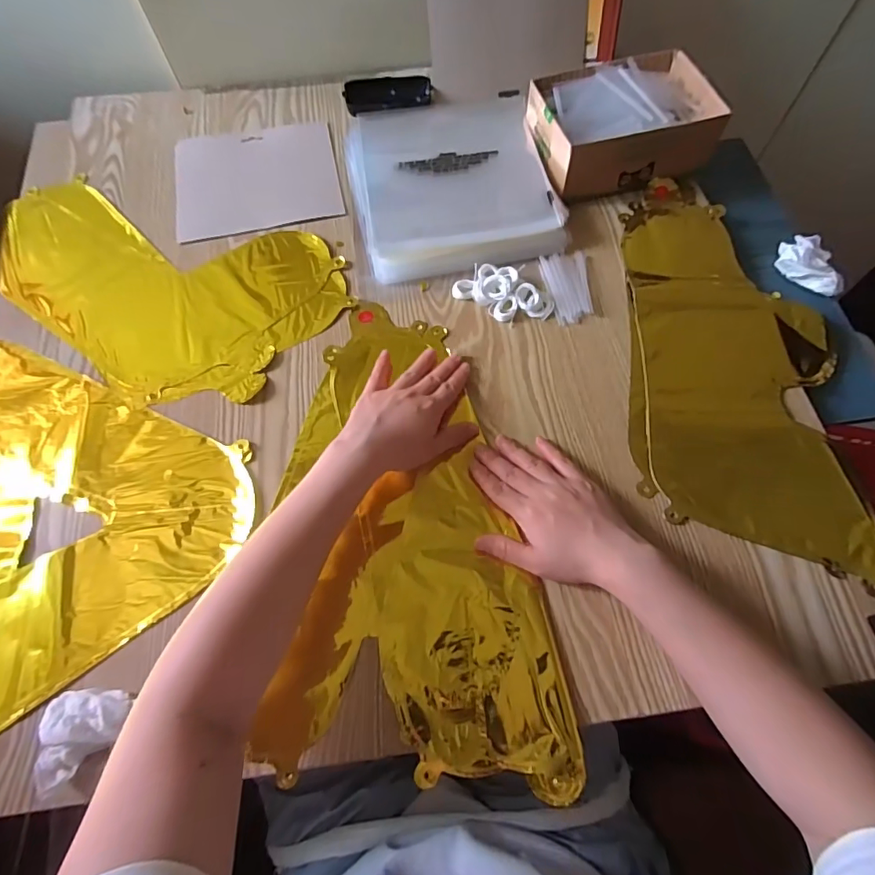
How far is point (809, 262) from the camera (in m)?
0.519
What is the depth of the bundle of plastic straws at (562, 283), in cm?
51.3
